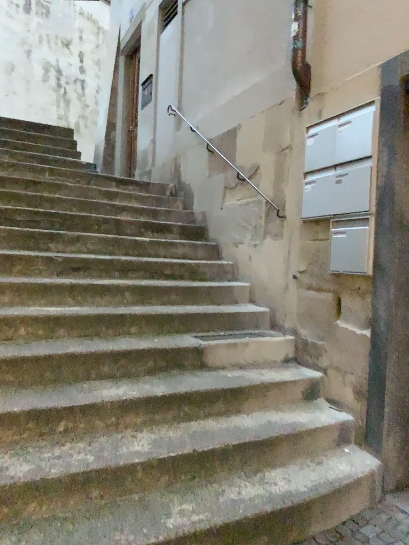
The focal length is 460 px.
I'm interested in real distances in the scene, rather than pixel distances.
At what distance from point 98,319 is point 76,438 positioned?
88 cm

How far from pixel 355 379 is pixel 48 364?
1673 millimetres

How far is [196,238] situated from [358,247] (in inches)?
75.7

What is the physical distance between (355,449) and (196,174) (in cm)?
309

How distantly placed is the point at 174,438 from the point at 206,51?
3.96 meters

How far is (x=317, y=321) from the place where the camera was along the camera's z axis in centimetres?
291

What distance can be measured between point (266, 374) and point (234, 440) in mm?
592

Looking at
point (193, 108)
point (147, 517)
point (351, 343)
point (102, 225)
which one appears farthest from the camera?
point (193, 108)

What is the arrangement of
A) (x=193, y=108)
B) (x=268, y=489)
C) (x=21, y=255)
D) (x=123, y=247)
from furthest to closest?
(x=193, y=108) → (x=123, y=247) → (x=21, y=255) → (x=268, y=489)

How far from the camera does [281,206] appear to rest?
330cm

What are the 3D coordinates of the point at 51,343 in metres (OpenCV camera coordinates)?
(-0.82, 0.41, 2.45)

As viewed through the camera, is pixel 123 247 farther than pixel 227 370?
Yes

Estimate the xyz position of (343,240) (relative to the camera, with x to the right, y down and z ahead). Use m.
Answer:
(0.82, -0.15, 2.67)

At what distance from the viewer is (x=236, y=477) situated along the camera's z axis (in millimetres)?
2076

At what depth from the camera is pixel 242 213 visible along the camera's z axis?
3.81 m

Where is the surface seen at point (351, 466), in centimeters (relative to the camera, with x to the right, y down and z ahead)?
(73, 99, 226)

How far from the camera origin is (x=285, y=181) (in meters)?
3.26

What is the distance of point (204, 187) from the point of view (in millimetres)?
4484

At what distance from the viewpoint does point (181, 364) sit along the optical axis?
2.65 m

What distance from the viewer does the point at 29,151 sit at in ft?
16.0

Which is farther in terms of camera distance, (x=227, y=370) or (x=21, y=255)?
(x=21, y=255)

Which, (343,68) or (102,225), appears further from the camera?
(102,225)

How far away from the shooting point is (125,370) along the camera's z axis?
245 cm
